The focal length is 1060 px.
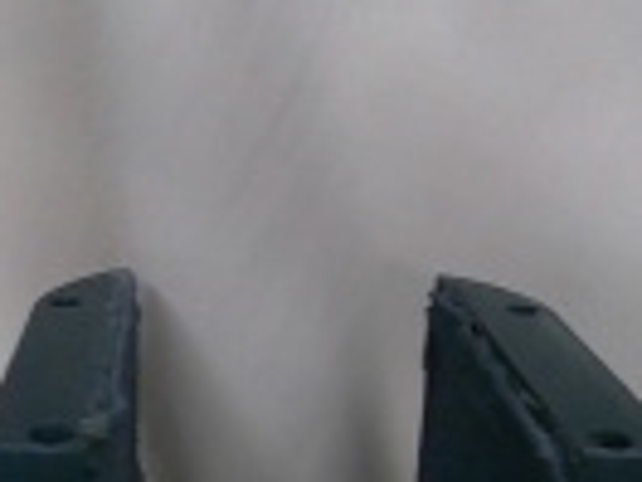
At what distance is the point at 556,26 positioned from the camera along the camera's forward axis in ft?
0.553

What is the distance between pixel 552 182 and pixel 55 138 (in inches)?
2.80

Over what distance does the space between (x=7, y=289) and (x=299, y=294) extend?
3.9 cm

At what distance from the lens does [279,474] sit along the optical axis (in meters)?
0.126

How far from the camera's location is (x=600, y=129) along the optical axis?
0.529 feet

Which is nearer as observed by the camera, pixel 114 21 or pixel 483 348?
pixel 483 348

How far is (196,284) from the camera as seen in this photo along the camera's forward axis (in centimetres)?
14.2

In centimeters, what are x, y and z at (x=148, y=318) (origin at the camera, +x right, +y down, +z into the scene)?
(-2.3, 1.0, 13.6)

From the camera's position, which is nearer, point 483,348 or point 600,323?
point 483,348

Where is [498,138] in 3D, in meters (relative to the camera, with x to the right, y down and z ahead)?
(0.025, -0.014, 0.158)

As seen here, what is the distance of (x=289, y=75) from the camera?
158 mm

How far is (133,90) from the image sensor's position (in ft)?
0.507

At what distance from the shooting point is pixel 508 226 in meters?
0.152

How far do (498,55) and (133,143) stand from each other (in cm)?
5.6

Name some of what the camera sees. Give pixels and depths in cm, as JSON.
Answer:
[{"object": "pale cloth", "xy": [265, 17], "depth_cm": 16.2}]

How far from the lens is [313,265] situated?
0.480 feet

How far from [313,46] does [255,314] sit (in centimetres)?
4.3
